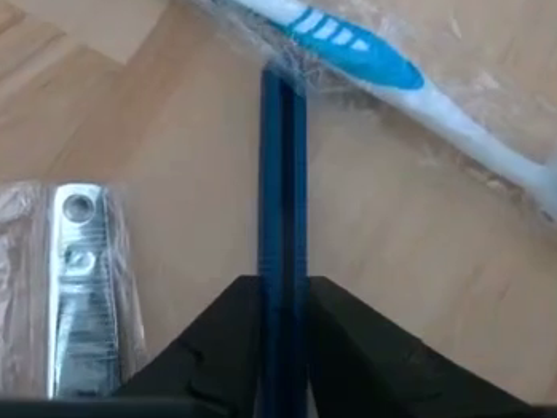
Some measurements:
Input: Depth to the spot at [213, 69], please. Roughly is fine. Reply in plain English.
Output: The camera is 5 inches from the spot at [213, 69].
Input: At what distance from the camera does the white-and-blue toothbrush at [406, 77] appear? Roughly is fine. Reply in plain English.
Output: Estimated at 5 inches.
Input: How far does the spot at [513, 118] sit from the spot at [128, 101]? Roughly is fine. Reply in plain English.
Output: ~4 inches
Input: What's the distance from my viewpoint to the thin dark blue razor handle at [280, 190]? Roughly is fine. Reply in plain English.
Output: Somewhere near 4 inches.
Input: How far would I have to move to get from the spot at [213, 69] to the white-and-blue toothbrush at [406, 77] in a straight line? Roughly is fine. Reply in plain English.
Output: Close to 2 inches.
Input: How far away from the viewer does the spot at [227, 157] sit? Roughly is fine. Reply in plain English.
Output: The camera is 5 inches from the spot at [227, 157].
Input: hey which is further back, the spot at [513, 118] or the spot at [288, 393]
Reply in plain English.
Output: The spot at [513, 118], I'd say.
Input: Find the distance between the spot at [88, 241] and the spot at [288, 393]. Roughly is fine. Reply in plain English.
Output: 2 inches
